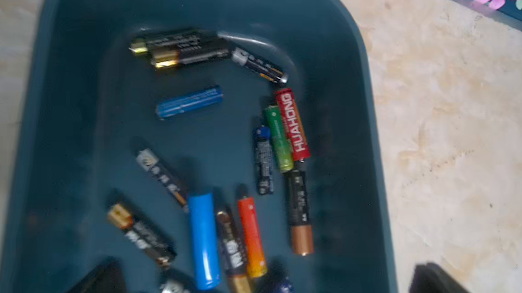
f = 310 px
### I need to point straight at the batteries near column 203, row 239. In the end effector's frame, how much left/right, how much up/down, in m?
left 0.043, down 0.058

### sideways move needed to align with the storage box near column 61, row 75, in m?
left 0.103

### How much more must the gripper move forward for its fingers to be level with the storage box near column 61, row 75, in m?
0.075

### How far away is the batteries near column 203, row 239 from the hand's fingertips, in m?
0.096

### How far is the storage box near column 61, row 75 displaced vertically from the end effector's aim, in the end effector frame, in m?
up 0.032

